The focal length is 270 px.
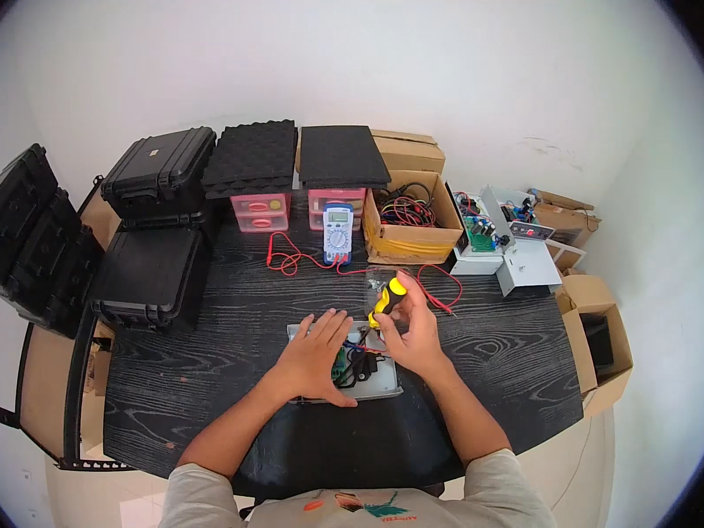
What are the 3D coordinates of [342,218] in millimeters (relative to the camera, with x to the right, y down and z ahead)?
(-22, -102, 607)

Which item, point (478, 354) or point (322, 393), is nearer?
point (322, 393)

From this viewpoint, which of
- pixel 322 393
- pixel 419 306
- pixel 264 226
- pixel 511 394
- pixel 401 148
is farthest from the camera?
pixel 401 148

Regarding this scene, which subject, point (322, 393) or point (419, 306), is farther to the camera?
point (322, 393)

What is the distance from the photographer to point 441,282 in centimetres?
63.5

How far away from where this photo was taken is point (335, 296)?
59.2cm

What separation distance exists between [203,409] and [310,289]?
35.3 centimetres

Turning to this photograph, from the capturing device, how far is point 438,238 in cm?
57.1

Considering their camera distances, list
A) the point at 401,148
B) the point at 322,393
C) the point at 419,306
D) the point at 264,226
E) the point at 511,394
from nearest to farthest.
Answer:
the point at 419,306 < the point at 322,393 < the point at 511,394 < the point at 264,226 < the point at 401,148

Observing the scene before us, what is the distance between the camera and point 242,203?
0.61 meters

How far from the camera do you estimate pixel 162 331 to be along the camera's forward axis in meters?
0.47

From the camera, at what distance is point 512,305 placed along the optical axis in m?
0.63

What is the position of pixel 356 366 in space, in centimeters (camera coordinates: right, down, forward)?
(1.0, 18.8, 47.4)

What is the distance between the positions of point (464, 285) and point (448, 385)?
34.8 centimetres

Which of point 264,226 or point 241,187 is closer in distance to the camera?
point 241,187

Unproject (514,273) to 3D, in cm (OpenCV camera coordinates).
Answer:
(42.2, 2.5, 60.6)

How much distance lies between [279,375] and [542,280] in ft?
2.24

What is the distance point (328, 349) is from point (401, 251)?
0.937 feet

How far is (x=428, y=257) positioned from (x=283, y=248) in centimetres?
35.1

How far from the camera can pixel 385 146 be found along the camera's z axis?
2.979ft

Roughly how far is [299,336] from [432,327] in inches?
8.91

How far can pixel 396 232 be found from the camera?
56.1 cm

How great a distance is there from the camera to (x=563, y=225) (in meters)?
1.40
